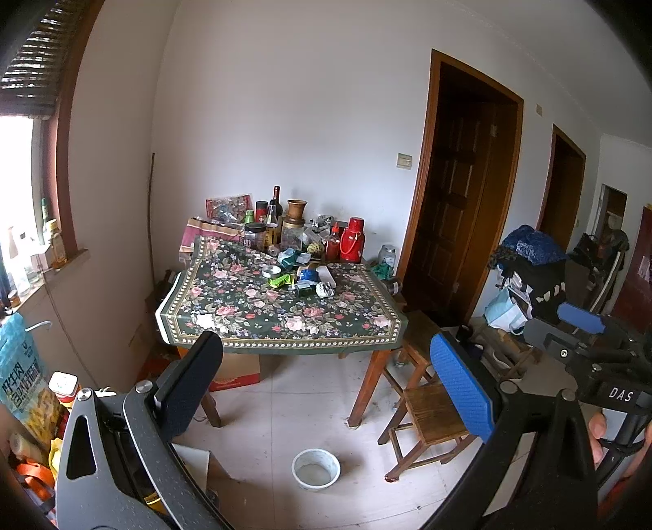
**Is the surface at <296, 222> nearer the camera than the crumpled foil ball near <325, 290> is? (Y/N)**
N

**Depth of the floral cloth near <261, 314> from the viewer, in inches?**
About 27.2 inches from the camera.

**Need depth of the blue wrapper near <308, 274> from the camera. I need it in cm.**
About 82.6 centimetres from the camera.

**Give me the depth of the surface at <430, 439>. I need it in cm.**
It's roughly 59.9 centimetres from the lens.

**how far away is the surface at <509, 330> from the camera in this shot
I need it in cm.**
Looks like 128.6 centimetres.

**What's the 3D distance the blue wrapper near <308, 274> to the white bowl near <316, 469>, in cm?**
Approximately 85.3 centimetres.

